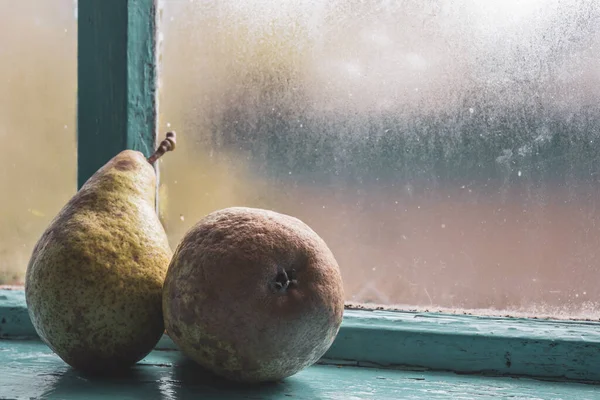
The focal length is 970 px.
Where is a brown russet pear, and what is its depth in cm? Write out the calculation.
Position in the image: (103, 268)
Opposite edges: (79, 368), (131, 150)
Size in pixels = sqrt((131 - 79)^2 + (368 - 150)^2) = 224 px
Real size: about 10.0 cm
Depth = focal length * real size / size in pixels = 970 * 10.0 / 224 = 43.3 cm
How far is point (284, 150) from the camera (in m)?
0.565
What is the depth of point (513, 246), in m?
0.536
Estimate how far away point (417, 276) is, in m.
0.549
